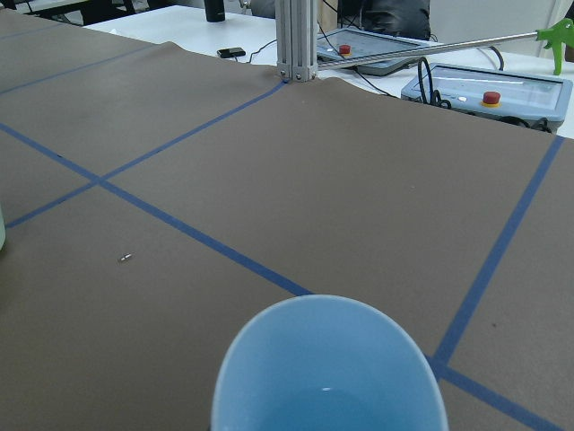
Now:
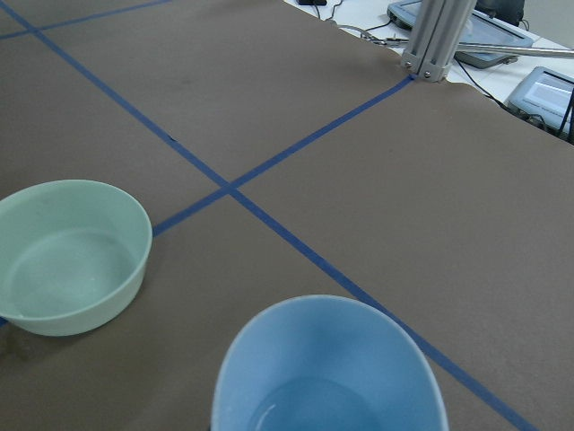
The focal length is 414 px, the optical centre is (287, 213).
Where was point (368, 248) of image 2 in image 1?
[213, 202]
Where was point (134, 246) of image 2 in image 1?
out of view
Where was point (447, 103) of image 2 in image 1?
[316, 94]
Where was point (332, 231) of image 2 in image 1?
[183, 196]
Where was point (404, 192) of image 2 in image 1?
[257, 160]
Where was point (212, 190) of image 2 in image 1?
[80, 185]
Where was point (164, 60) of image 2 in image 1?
[68, 105]
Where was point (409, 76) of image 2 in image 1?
[283, 81]
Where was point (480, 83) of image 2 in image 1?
[379, 86]
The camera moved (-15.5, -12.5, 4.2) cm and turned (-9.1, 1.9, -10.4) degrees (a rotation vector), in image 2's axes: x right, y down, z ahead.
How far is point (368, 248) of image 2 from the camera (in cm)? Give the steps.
In image 1: (213, 202)
Lens distortion: small
Without the rotation = (213, 202) rotated by (9.1, -1.9, 10.4) degrees = (207, 120)
Disparity in x = 207 - 368 = -161 px
Pixels from centre = 207 - 287 = -80 px
Depth = (focal length × move right - pixels from centre × move ahead) / disparity = (414 × (-15.5) - (-80) × 4.2) / (-161) = (-6417 - (-336)) / (-161) = -6081 / (-161) = 37.8 cm
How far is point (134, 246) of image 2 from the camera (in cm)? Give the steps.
In image 1: out of view, so can't triangulate
Estimated depth ≈ 32.9 cm
